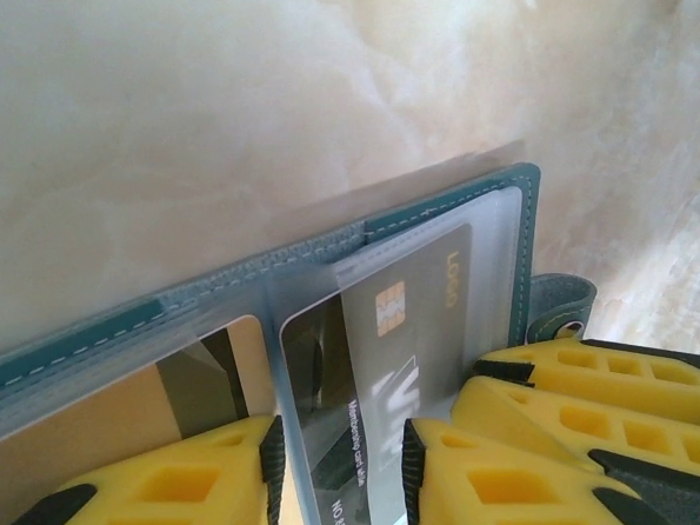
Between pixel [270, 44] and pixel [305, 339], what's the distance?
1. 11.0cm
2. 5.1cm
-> 2
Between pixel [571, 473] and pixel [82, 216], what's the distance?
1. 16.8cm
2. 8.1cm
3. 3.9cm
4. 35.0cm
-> 2
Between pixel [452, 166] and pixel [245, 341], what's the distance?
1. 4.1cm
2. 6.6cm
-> 2
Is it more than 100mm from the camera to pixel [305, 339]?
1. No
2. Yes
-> 1
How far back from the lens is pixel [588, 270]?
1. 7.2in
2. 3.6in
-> 1
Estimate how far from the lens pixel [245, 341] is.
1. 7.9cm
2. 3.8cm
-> 1
